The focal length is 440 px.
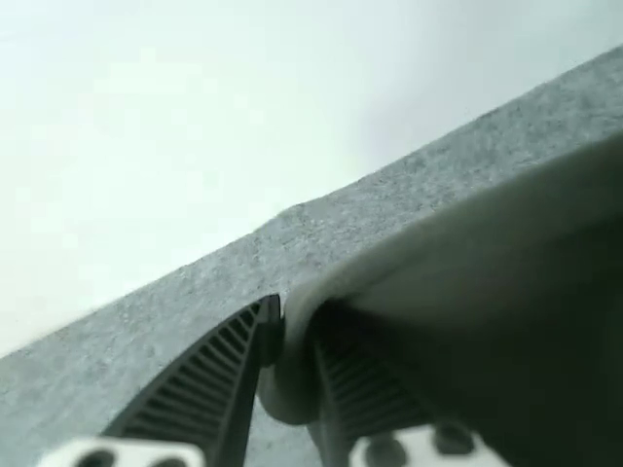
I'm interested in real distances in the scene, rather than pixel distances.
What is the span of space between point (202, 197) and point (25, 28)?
0.398ft

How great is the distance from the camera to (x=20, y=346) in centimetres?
38.6

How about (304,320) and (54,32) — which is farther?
(54,32)

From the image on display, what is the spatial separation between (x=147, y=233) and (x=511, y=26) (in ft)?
0.783

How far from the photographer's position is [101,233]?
28.4 cm

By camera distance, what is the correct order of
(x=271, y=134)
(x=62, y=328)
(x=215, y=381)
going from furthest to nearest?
(x=62, y=328)
(x=271, y=134)
(x=215, y=381)

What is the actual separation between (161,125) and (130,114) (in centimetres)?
1.5

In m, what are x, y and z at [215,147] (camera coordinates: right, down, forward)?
(-0.051, -0.048, 0.241)

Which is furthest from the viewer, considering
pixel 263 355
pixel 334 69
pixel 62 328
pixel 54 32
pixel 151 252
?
pixel 62 328

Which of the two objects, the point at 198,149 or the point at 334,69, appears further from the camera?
the point at 198,149

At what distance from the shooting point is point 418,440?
0.076 meters

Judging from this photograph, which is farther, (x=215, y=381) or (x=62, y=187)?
(x=62, y=187)

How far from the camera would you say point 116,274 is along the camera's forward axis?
0.320 meters

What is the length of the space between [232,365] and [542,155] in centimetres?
19.2

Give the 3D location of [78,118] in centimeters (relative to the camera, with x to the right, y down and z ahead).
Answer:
(-11.3, -5.7, 21.6)

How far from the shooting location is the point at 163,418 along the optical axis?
8.4 centimetres

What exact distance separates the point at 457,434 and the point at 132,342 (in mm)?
284

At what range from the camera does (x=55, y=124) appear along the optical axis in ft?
0.710

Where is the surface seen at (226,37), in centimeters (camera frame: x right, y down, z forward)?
(-3.7, -8.7, 19.5)

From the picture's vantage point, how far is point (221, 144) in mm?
240

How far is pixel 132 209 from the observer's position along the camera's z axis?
0.270m

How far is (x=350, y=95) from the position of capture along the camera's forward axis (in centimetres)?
22.6

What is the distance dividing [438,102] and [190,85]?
12.9 centimetres
